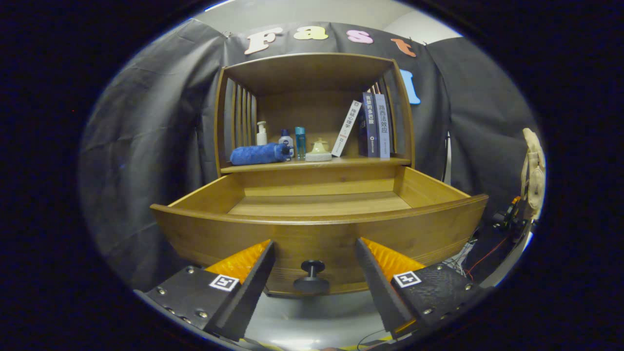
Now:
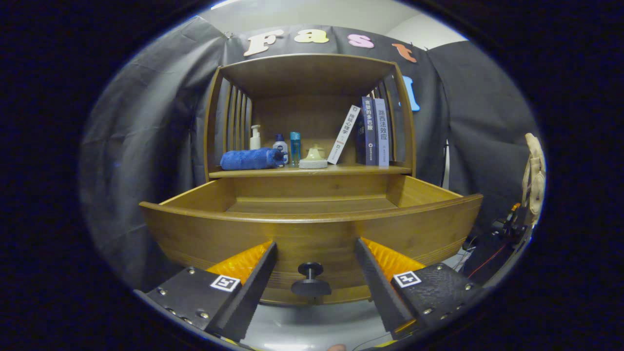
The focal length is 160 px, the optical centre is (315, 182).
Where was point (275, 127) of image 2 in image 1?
[280, 123]
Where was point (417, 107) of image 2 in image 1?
[417, 100]
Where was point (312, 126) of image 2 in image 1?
[315, 120]
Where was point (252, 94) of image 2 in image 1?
[256, 91]
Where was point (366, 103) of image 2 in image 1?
[367, 98]
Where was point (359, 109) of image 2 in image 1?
[360, 104]
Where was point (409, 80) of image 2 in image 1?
[409, 74]
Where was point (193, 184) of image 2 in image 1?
[202, 181]
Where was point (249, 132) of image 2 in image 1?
[256, 128]
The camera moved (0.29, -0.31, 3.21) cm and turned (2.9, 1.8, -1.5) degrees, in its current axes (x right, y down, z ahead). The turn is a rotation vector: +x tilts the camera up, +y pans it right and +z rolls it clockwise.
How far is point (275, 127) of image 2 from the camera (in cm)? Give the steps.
Same point in image 1: (280, 123)
Lens distortion: too large to triangulate
Estimated depth ~ 66.0 cm
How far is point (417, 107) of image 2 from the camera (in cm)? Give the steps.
Same point in image 1: (417, 100)
Lens distortion: too large to triangulate
Estimated depth ~ 71.5 cm
